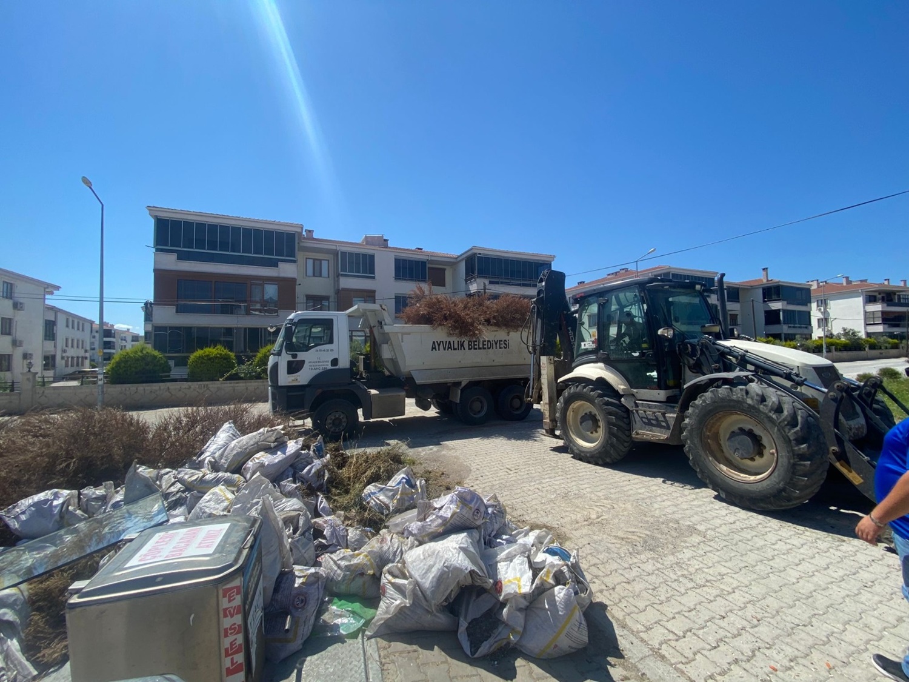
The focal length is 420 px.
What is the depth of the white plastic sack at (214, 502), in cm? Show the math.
Endpoints: (188, 520), (234, 494)
Physical size ~ 40.6 cm
Apparent size = sqrt((234 - 188)**2 + (520 - 494)**2) = 53 px
Depth = focal length * physical size / apparent size = 420 * 40.6 / 53 = 321.7 cm
